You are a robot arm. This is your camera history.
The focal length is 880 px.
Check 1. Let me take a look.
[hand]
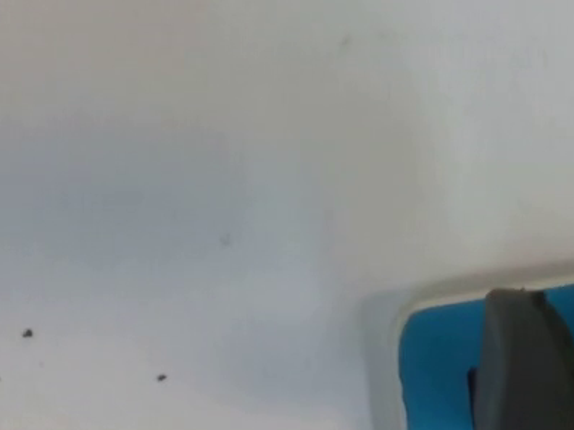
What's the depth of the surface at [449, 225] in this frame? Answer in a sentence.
It's 15.8 cm away.

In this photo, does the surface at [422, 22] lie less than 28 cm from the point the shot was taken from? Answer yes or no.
Yes.

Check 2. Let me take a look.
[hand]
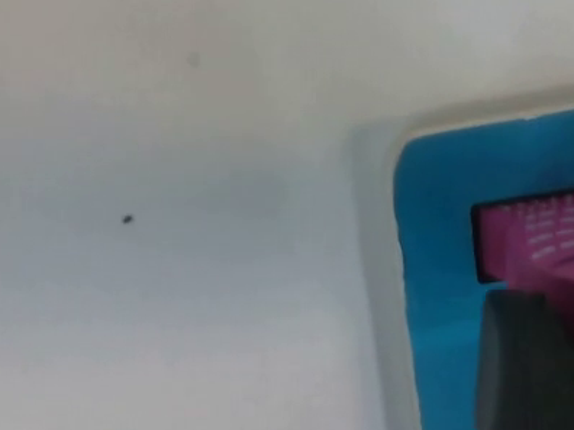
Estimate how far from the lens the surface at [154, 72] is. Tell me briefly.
Maybe 13.8 cm.

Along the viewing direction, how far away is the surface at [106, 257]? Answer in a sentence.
Its depth is about 14.6 cm.

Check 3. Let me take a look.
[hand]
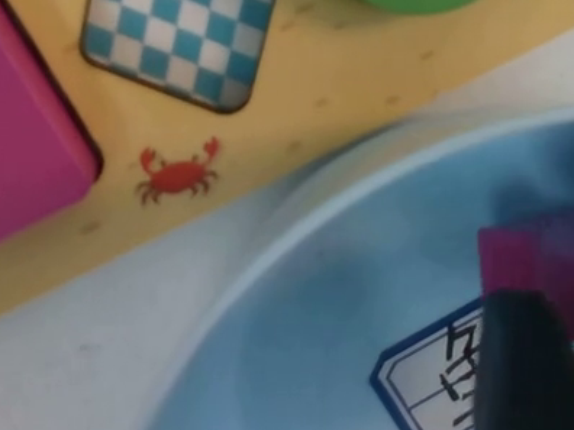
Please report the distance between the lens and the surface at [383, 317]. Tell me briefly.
Somewhere near 15.4 cm.

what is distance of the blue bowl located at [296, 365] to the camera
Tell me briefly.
15.5 cm, roughly.

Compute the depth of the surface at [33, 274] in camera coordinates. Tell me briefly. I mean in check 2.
Somewhere near 14.7 cm.

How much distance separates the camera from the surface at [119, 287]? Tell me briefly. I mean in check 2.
14.7 cm from the camera.

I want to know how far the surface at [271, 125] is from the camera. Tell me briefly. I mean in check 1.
Looks like 15.5 cm.

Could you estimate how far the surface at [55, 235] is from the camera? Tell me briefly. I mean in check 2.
14.5 cm from the camera.

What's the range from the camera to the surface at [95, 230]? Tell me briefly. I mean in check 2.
Estimated at 14.5 cm.

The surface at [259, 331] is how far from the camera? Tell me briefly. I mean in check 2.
Close to 15.0 cm.

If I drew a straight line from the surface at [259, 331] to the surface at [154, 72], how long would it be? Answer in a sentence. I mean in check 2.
It comes to 4.6 cm.

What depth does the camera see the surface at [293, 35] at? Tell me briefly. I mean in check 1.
Roughly 15.3 cm from the viewpoint.

